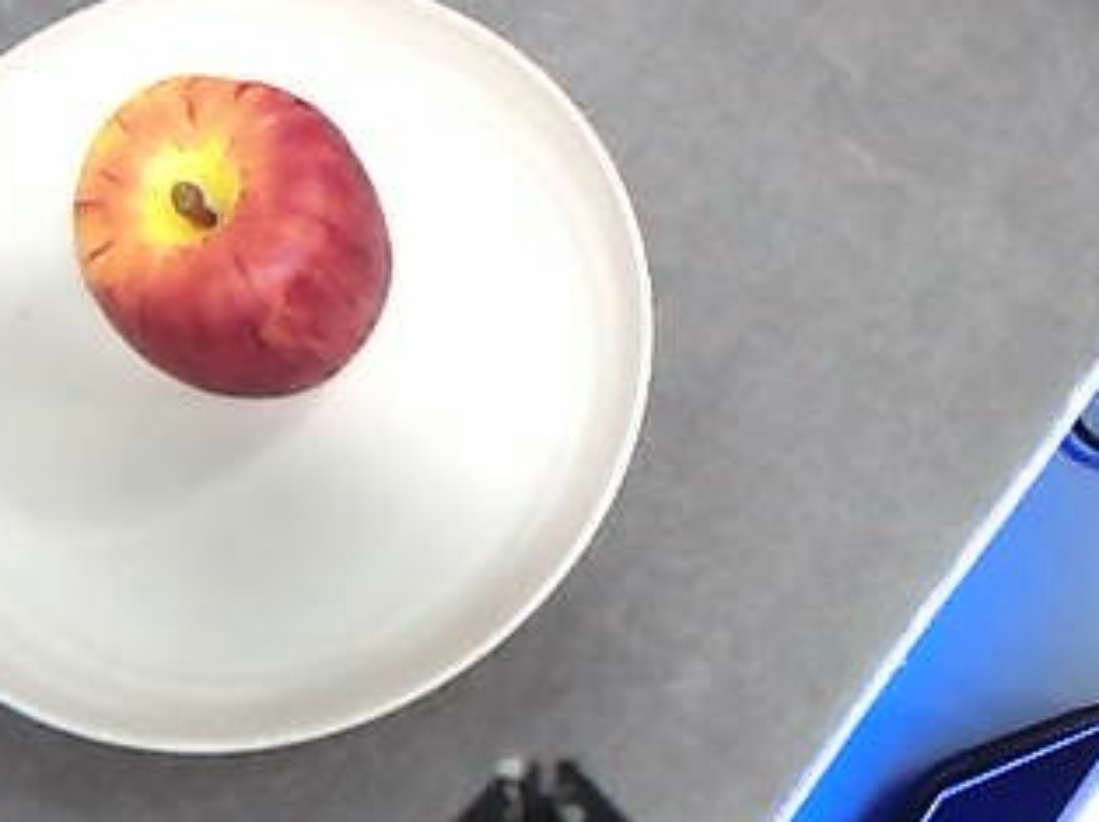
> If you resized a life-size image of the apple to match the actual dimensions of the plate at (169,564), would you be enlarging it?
yes
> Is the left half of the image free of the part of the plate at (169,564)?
no
